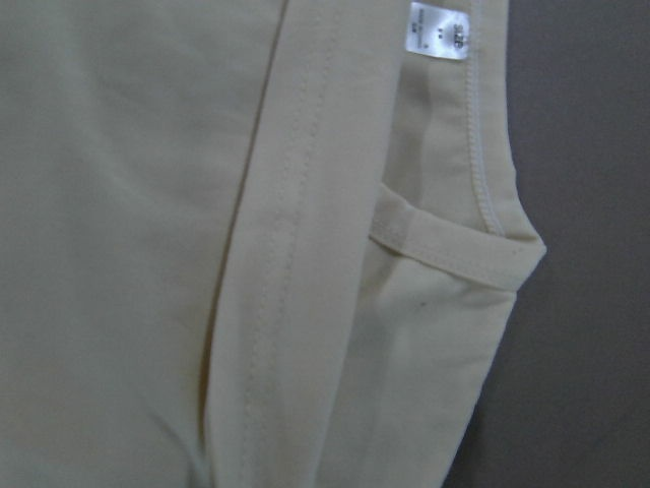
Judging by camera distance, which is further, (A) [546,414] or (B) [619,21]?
(B) [619,21]

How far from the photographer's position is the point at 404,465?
15.3 cm

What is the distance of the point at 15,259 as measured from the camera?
0.480 ft

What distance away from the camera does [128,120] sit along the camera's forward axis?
0.510 feet

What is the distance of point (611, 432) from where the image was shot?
170 millimetres

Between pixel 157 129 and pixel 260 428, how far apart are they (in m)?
0.10

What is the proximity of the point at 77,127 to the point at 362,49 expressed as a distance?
10.1cm

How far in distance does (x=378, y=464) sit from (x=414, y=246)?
7.2 centimetres

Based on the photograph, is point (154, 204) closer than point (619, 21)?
Yes

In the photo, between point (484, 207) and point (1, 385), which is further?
point (484, 207)

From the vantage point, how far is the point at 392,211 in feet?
0.54

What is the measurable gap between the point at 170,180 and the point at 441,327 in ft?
0.34

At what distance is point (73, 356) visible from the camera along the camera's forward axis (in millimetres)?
145

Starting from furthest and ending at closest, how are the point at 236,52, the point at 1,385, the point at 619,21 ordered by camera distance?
1. the point at 619,21
2. the point at 236,52
3. the point at 1,385

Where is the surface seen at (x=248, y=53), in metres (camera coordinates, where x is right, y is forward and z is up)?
(-0.027, 0.165, 0.067)

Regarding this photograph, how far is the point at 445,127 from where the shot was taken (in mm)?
173

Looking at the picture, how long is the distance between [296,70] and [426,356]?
0.11 meters

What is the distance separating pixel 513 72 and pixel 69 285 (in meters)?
0.18

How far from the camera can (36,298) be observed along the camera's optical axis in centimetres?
14.6

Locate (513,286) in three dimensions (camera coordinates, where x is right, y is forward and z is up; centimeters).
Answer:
(6.5, 16.2, -1.5)

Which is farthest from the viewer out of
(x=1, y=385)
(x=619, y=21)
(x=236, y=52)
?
(x=619, y=21)

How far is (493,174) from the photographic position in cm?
17.2

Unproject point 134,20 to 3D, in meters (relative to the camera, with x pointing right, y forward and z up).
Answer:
(-0.066, 0.160, 0.076)
